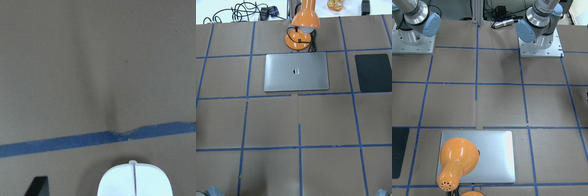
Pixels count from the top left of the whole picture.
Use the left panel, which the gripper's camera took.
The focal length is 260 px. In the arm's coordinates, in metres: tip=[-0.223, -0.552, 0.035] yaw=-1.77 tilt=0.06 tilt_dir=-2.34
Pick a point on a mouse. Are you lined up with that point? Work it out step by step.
Mouse: pixel (134, 193)
Spot straight below the gripper: (119, 152)
Gap right in the picture ≈ 0.008 m
Gap up in the picture ≈ -0.024 m
Picture right, in the arm's axes = (cos(yaw), sin(yaw)) = (cos(-1.77), sin(-1.77)) = (-0.198, -0.980)
Picture up, in the arm's axes = (-sin(yaw), cos(yaw)) = (0.980, -0.198)
Move = gap right · picture right + gap up · picture up = 0.008 · (-0.198, -0.980) + (-0.024) · (0.980, -0.198) = (-0.025, -0.003) m
New position = tip + move = (-0.223, -0.552) + (-0.025, -0.003) = (-0.248, -0.555) m
Distance to move = √((-0.025)² + (-0.003)²) = 0.025 m
Lined up (within 0.02 m)? 0.025 ≥ 0.02, so no
